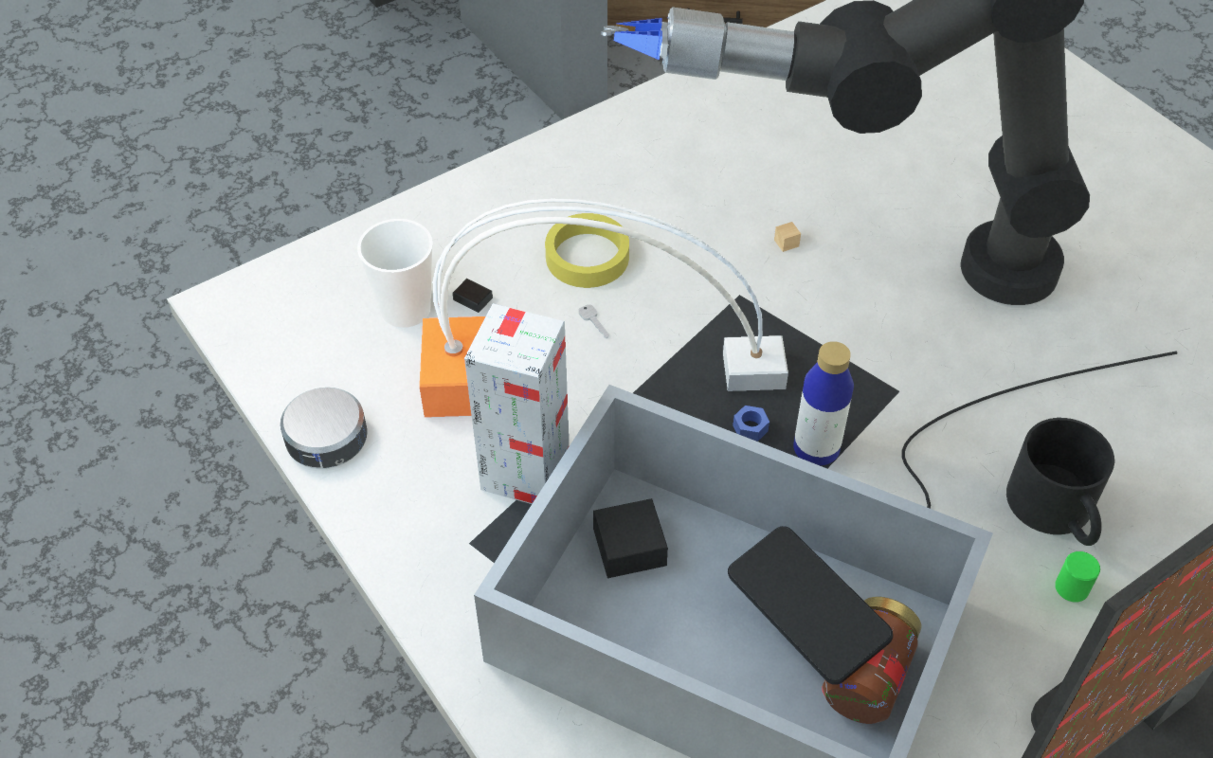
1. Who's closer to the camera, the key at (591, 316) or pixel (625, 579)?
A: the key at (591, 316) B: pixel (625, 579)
B
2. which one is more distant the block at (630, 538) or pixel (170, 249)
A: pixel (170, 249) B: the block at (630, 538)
A
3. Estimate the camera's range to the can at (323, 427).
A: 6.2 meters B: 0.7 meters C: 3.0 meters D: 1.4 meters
D
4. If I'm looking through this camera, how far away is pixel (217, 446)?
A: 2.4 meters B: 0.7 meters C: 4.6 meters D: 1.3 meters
A
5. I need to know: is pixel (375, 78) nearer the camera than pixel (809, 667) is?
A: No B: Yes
A
